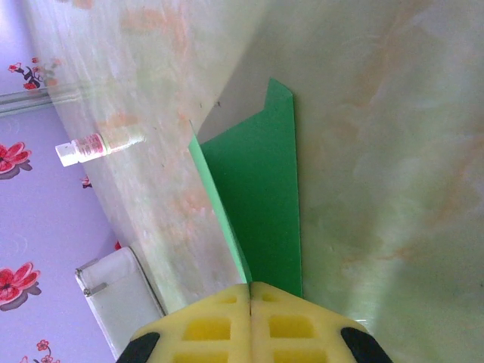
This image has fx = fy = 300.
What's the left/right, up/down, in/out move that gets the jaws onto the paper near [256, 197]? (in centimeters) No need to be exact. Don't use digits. right: zero centimetres, up: two centimetres and forward: three centimetres
